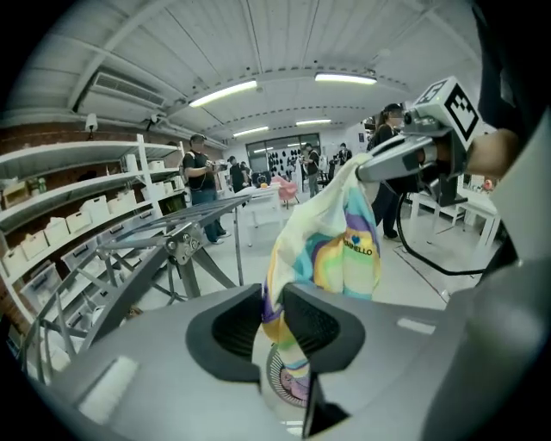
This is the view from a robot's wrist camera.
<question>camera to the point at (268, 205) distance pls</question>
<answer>About 176.0 centimetres.</answer>
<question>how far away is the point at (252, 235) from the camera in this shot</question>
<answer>About 223.3 centimetres.</answer>
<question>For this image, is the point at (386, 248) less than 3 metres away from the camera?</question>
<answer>Yes.</answer>
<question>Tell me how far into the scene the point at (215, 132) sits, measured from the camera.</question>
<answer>About 362.4 centimetres.</answer>
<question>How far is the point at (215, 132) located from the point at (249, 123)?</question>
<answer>About 119.6 centimetres.</answer>
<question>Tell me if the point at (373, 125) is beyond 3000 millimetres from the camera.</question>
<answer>Yes.</answer>
